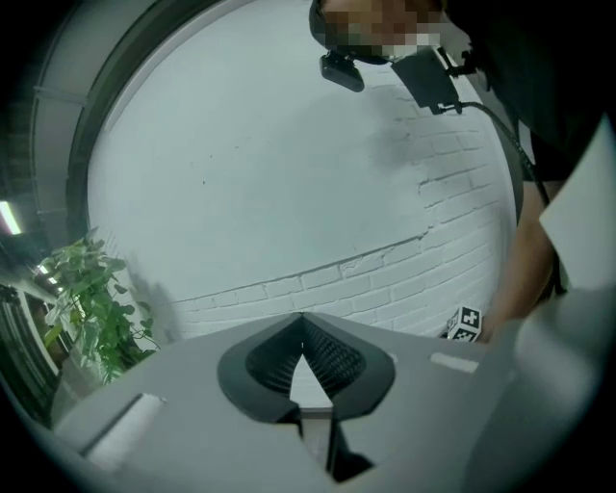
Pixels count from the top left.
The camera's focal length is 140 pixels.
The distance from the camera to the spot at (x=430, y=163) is 28 cm.
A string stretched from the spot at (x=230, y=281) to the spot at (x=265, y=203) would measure 29 cm.
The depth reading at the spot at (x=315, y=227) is 37 cm.
